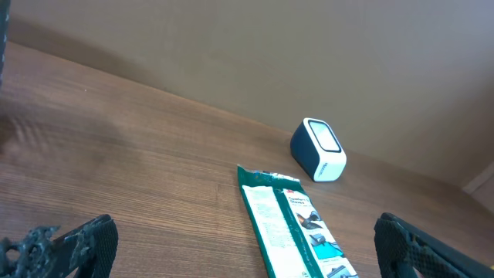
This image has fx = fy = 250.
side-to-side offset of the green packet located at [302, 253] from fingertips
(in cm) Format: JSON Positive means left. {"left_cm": -7.0}
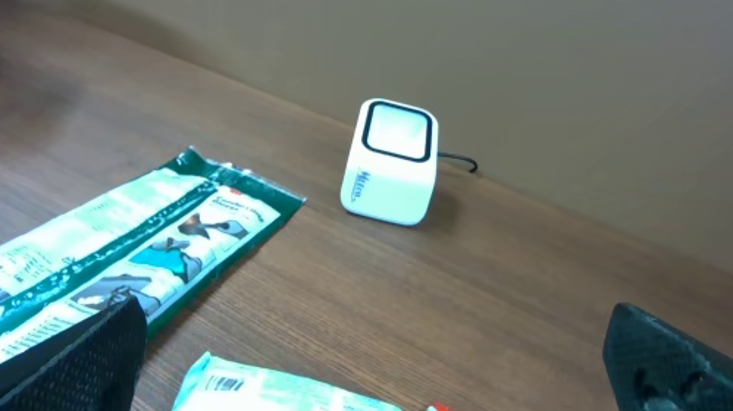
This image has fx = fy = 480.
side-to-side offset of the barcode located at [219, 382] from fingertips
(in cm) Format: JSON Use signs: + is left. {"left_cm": 8.6}
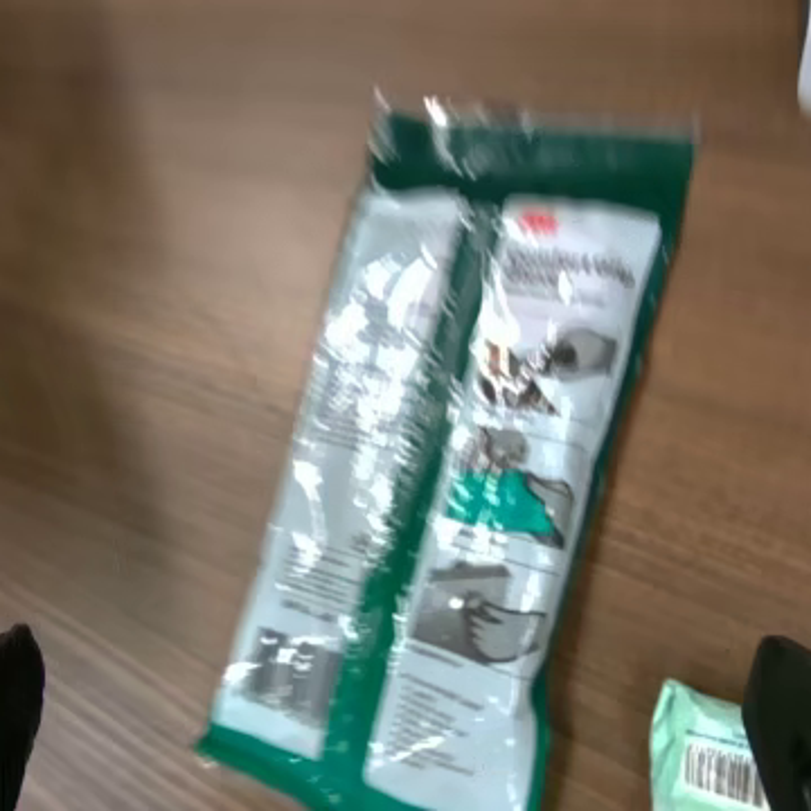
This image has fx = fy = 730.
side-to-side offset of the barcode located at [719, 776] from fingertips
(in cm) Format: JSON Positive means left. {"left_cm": -10.3}
